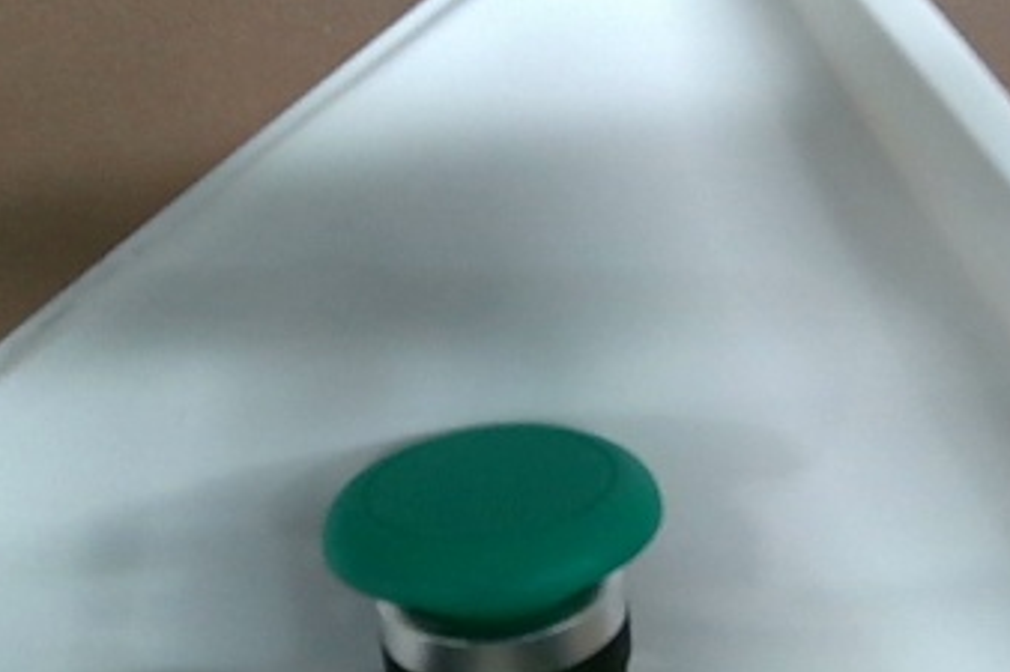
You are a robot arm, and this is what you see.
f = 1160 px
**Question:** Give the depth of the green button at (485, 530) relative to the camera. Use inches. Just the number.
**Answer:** 5.2

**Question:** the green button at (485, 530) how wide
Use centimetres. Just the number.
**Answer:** 3.9

